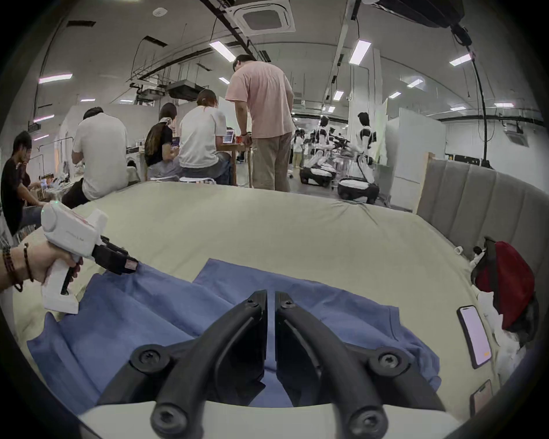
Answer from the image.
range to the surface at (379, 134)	261.2 centimeters
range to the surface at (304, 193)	279.1 centimeters
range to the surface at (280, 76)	108.9 centimeters
